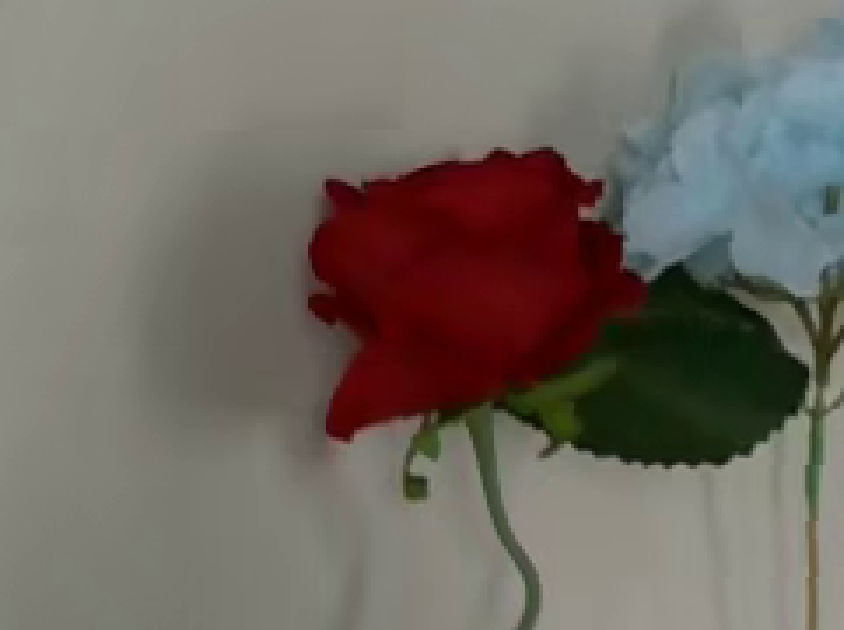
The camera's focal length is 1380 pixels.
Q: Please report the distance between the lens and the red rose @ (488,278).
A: About 33.1 centimeters
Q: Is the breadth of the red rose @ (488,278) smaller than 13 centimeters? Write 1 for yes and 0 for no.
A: 1
